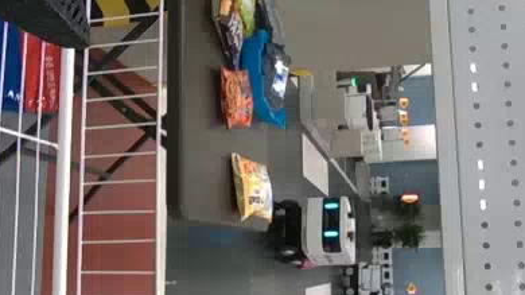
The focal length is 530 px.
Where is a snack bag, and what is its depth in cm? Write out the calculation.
Position in the image: (237, 103)
Edges: (236, 72), (236, 124)
Size in pixels = 124 - 72 = 52 px
Actual size ~ 14.8 cm
Depth = focal length * actual size / size in pixels = 530 * 14.8 / 52 = 150.8 cm
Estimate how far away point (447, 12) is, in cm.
43.6
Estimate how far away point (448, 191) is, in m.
0.419
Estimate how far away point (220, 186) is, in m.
1.398
